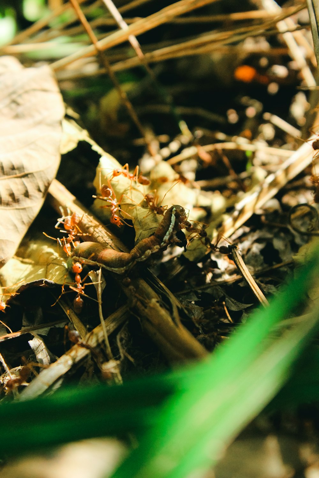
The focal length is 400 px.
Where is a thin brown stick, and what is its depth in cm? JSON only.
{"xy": [105, 330], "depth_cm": 6.8}
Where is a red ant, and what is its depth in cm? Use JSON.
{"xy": [77, 288], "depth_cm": 7.2}
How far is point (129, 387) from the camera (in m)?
0.052
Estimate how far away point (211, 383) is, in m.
0.049
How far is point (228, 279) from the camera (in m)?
0.079
